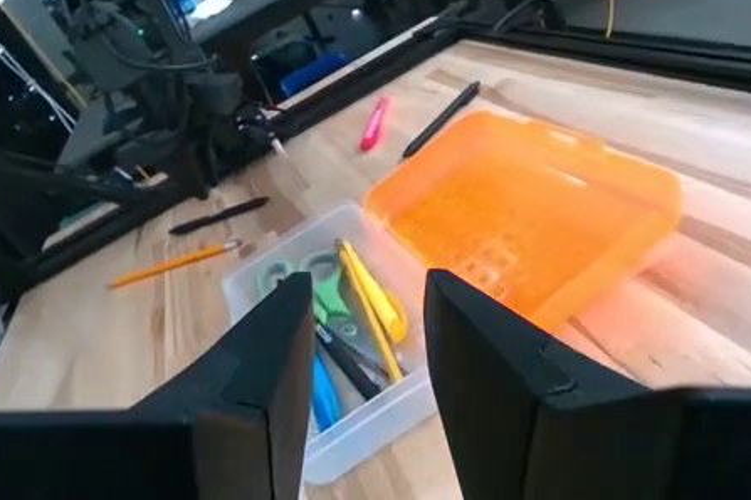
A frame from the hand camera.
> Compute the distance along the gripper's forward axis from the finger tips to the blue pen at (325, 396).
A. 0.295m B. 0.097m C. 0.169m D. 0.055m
C
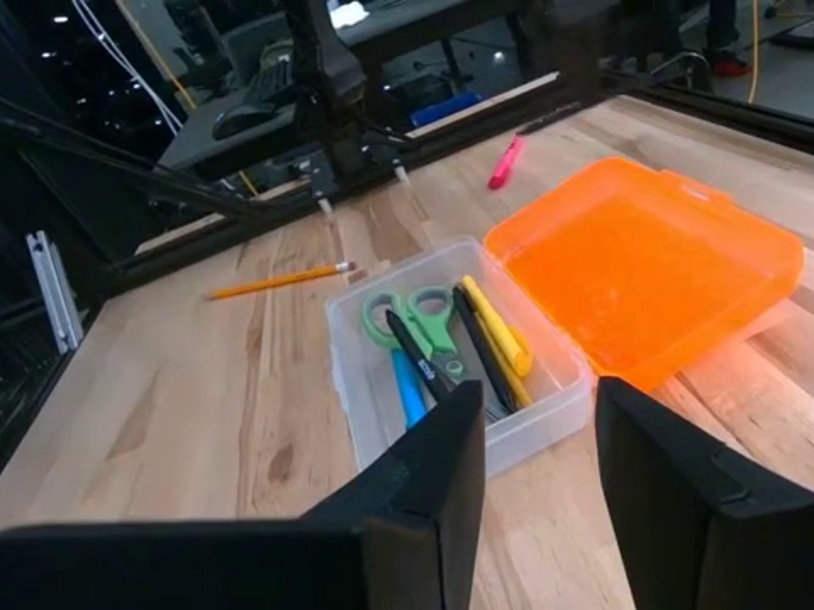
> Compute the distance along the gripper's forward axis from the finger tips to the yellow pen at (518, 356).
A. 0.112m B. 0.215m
B
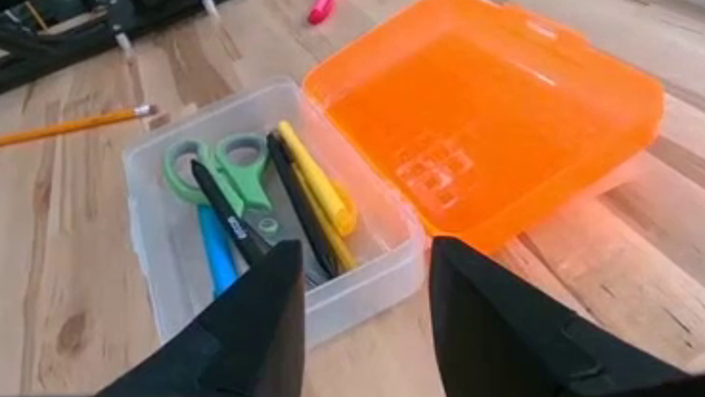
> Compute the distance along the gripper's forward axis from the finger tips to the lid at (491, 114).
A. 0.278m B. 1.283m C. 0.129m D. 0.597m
A
